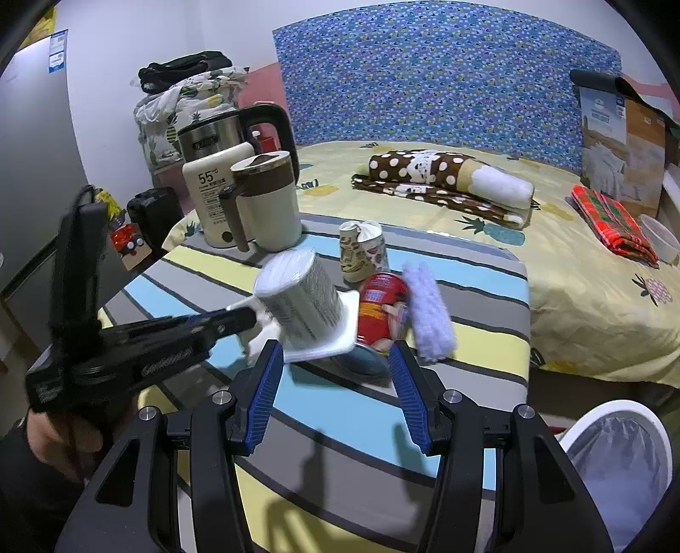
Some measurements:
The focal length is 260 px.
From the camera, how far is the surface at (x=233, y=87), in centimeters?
The camera is 91.1 centimeters from the surface at (x=233, y=87).
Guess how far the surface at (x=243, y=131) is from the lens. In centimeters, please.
Around 34.7 centimeters.
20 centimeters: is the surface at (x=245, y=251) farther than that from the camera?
yes
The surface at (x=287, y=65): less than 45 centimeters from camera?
no
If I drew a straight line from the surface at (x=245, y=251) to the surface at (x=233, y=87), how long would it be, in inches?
That's roughly 43.3 inches.
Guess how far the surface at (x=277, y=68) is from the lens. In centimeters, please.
Roughly 112.1 centimeters.
